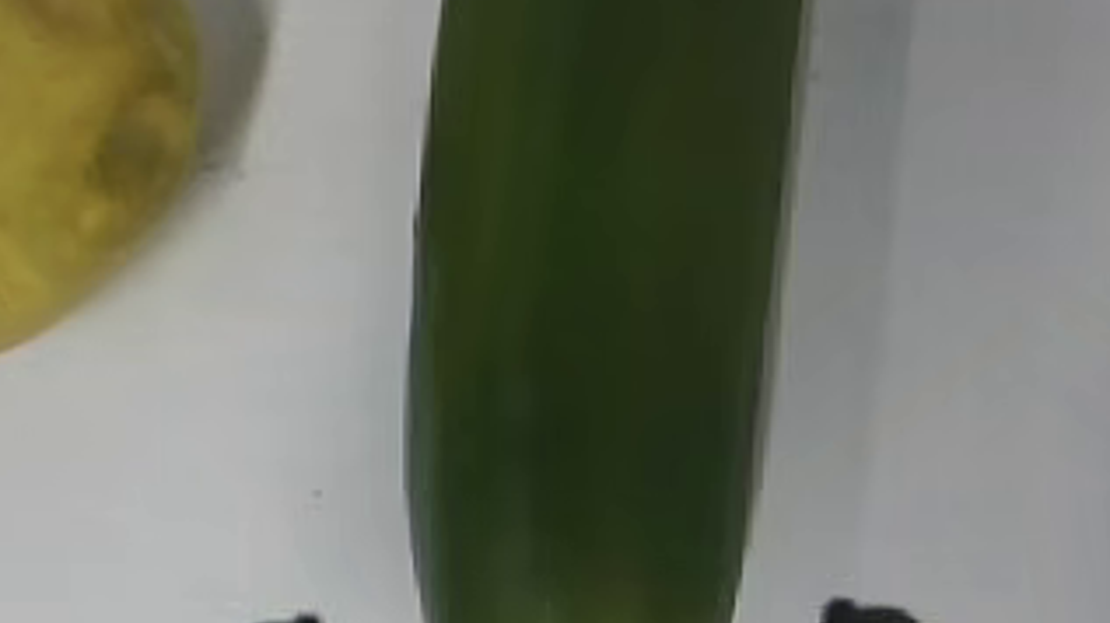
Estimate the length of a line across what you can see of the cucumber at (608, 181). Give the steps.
Actual size ≈ 4.8 cm
Edge pixels: (421, 161), (790, 202)
Size in pixels = √((790 − 421)² + (202 − 161)²) = 371 px
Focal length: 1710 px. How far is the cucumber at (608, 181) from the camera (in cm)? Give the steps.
Distance from the camera = focal length × actual size / size in pixels = 1710 × 4.8 / 371 = 22.1 cm
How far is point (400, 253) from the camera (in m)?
0.25
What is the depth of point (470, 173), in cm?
21.1
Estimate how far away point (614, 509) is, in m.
0.20
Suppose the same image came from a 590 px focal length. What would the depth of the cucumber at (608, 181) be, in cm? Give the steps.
Distance from the camera = focal length × actual size / size in pixels = 590 × 4.8 / 371 = 7.6 cm
